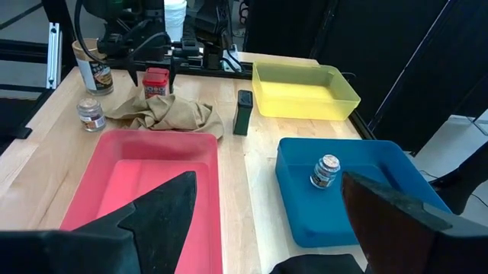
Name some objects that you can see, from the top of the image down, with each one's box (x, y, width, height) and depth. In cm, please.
- brown paper cup: [72, 39, 42, 56]; 54.0 cm
- yellow plastic bin: [252, 62, 109, 58]; 71.7 cm
- dark green box: [233, 90, 20, 45]; 49.6 cm
- beige cloth: [105, 94, 118, 45]; 44.1 cm
- small glass jar: [77, 98, 29, 34]; 45.6 cm
- pink plastic tray: [60, 130, 163, 144]; 43.3 cm
- blue plastic bin: [275, 138, 176, 109]; 42.0 cm
- small glass jar: [310, 155, 30, 34]; 43.7 cm

